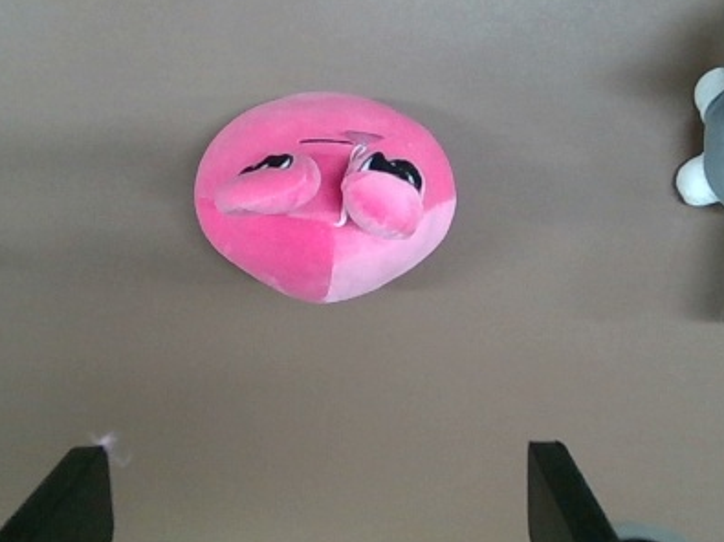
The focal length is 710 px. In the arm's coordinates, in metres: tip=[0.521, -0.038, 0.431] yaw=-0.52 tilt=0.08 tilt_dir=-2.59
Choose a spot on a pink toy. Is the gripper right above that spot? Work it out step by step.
Pink toy: pixel (323, 187)
Where the gripper would land: (361, 222)
Gap right in the picture ≈ -0.023 m
Gap up in the picture ≈ 0.017 m
Picture right, in the arm's axes = (cos(yaw), sin(yaw)) = (cos(-0.52), sin(-0.52)) = (0.868, -0.497)
Picture up, in the arm's axes = (-sin(yaw), cos(yaw)) = (0.497, 0.868)
Move = gap right · picture right + gap up · picture up = -0.023 · (0.868, -0.497) + 0.017 · (0.497, 0.868) = (-0.012, 0.026) m
Target = tip + move = (0.521, -0.038) + (-0.012, 0.026) = (0.509, -0.012) m
Distance to move = √((-0.012)² + 0.026²) = 0.029 m
Lined up (within 0.02 m)? 0.029 ≥ 0.02, so no
